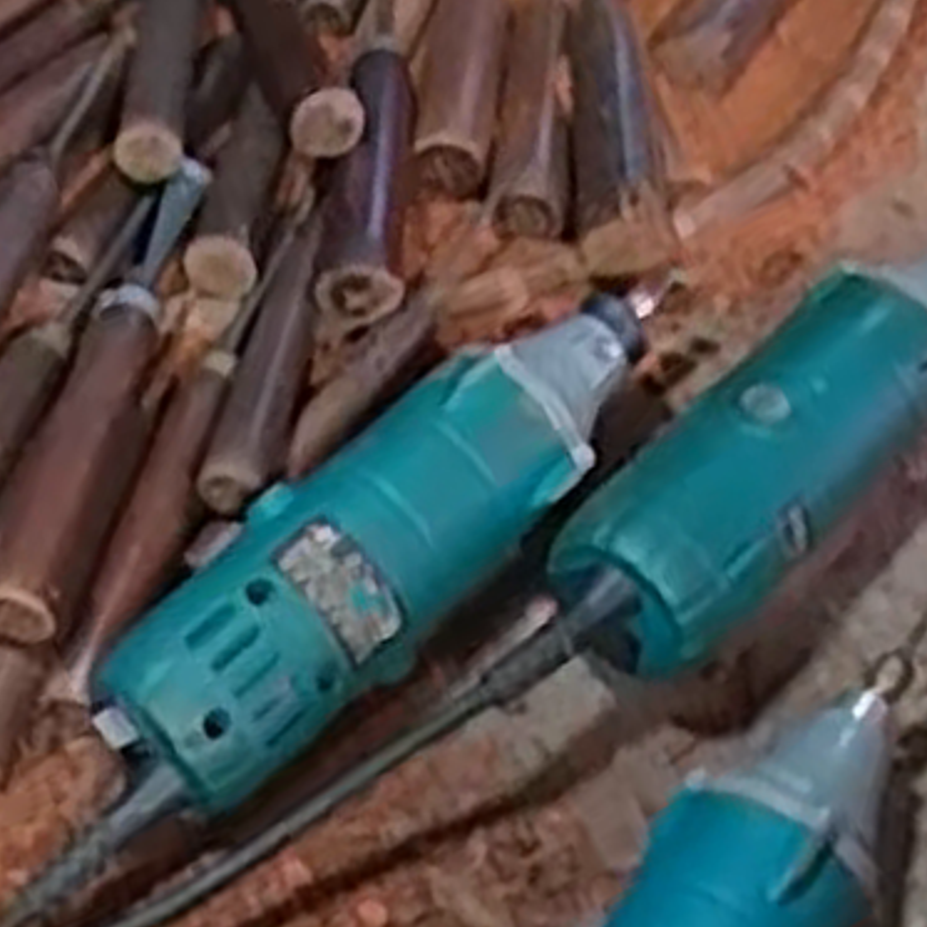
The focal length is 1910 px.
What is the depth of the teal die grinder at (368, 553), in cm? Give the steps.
Edges: (153, 765), (624, 298)
Actual size ≈ 18.7 cm
Apparent size = sqrt((624 - 153)^2 + (765 - 298)^2) = 663 px
Depth = focal length * actual size / apparent size = 1910 * 18.7 / 663 = 53.9 cm
